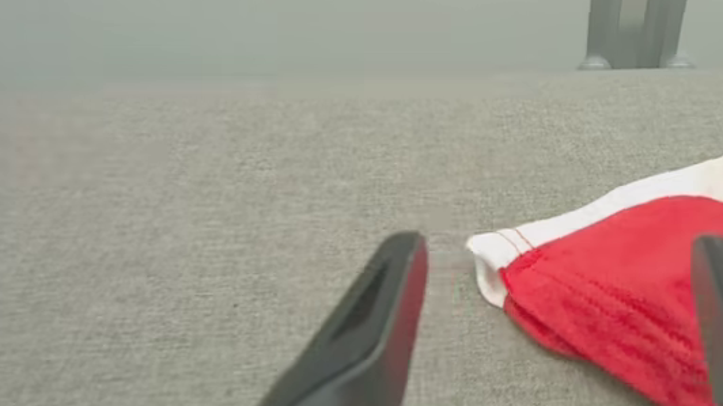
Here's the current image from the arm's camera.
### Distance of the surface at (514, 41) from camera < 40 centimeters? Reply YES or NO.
NO.

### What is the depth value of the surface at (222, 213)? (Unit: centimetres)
26.3

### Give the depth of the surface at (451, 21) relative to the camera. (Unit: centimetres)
62.6

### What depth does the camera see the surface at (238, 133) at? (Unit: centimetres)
31.7

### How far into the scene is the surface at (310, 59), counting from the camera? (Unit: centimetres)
65.6

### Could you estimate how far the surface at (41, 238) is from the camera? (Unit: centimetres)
26.6

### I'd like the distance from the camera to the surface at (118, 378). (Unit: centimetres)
20.6

